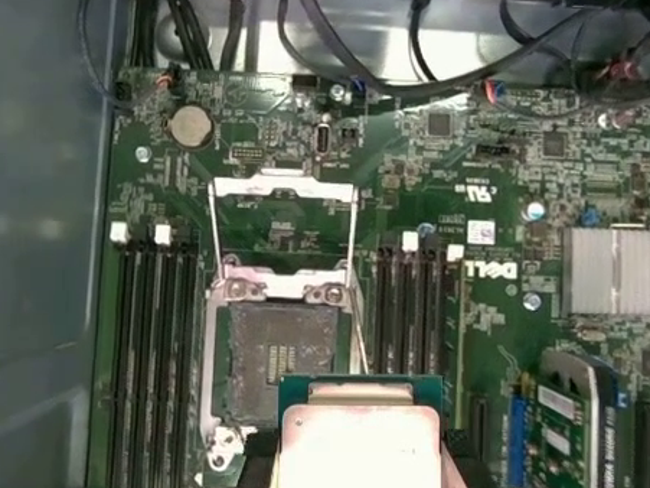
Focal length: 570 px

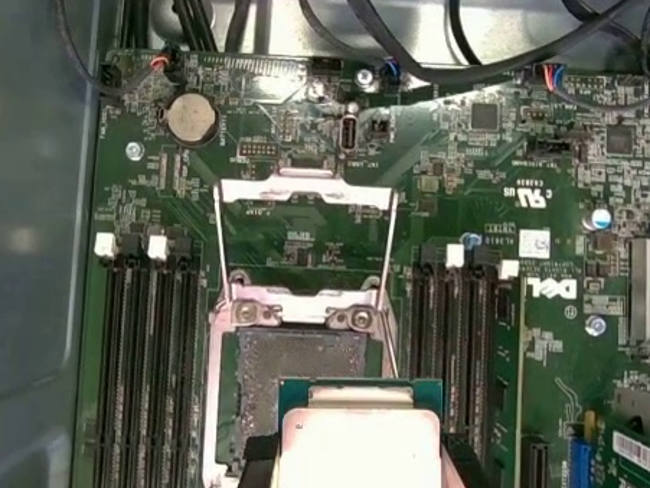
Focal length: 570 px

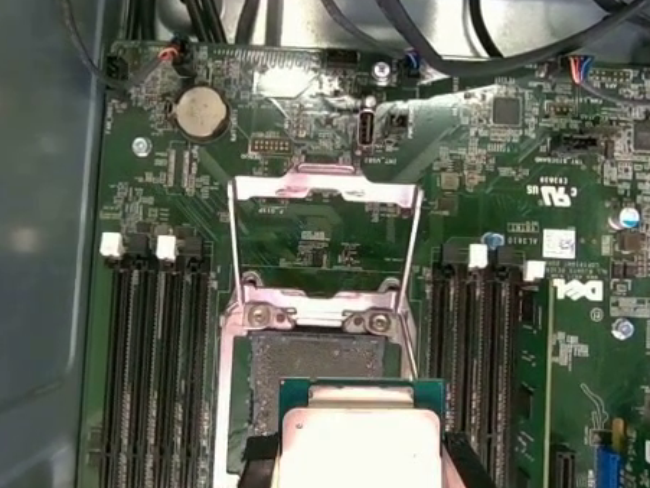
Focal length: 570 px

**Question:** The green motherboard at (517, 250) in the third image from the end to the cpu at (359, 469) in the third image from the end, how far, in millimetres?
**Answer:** 165

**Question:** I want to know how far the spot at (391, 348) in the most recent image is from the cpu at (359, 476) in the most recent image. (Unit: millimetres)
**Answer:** 76

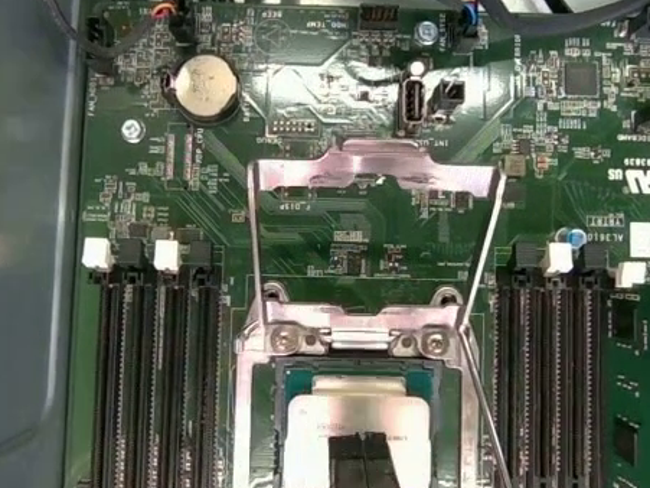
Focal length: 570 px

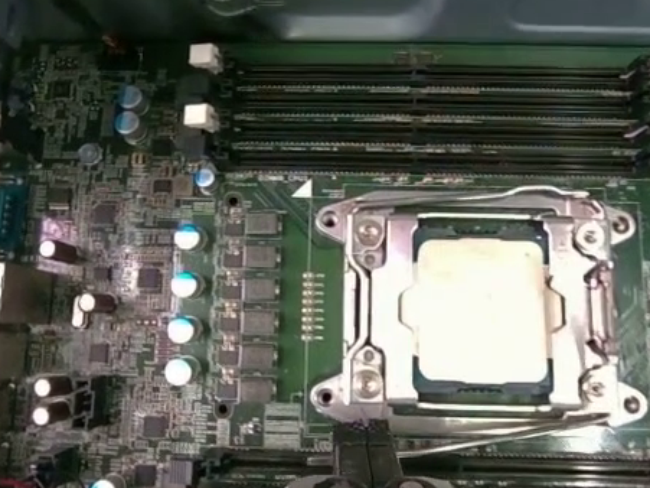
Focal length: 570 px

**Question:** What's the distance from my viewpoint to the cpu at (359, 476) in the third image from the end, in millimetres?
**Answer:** 151

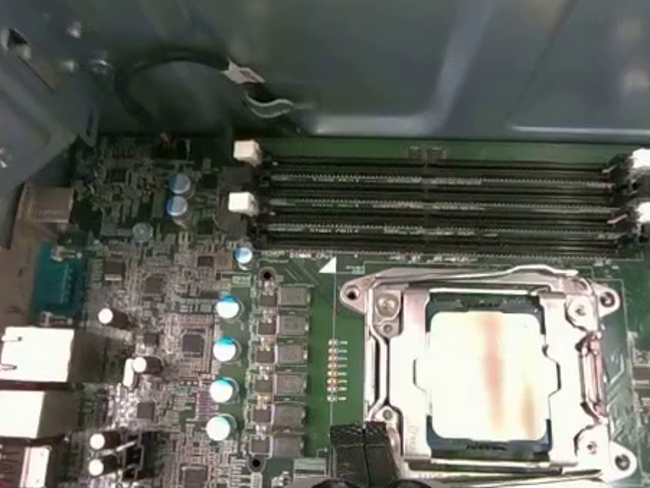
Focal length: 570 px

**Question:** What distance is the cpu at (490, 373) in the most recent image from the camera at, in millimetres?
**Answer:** 198

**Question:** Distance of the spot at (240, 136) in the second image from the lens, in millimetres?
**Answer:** 239

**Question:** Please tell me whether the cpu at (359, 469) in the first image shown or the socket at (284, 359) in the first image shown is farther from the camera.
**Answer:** socket

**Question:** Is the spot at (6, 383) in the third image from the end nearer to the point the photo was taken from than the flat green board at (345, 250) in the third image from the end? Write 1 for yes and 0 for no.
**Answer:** 1

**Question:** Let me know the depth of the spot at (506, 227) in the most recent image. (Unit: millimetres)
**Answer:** 217

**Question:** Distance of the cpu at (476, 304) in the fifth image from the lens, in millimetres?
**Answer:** 174

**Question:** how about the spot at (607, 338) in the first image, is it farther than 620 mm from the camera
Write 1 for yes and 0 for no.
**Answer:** 0

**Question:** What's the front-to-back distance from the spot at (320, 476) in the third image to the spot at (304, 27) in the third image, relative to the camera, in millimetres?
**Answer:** 94

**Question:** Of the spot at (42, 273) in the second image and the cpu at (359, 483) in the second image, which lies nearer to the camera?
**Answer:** cpu at (359, 483) in the second image

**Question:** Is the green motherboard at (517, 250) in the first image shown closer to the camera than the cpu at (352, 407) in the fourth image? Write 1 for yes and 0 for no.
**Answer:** 0

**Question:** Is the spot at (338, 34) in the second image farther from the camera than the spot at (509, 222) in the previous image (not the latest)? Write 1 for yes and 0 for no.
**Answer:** 1

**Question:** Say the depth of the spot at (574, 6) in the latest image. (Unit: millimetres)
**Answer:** 150

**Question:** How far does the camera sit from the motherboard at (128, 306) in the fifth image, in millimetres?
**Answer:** 185

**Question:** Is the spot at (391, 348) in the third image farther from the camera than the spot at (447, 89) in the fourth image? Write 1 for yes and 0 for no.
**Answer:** 1

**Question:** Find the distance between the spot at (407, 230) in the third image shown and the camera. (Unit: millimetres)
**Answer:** 227

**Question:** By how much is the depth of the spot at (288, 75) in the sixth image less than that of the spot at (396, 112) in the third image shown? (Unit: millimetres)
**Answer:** 35

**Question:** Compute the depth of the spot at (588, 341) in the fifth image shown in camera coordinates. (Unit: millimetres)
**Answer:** 174

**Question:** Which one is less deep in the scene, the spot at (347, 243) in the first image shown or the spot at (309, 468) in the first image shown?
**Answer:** spot at (309, 468) in the first image shown

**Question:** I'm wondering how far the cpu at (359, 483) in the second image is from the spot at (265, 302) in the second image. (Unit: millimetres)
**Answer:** 95

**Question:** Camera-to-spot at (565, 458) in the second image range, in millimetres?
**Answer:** 234

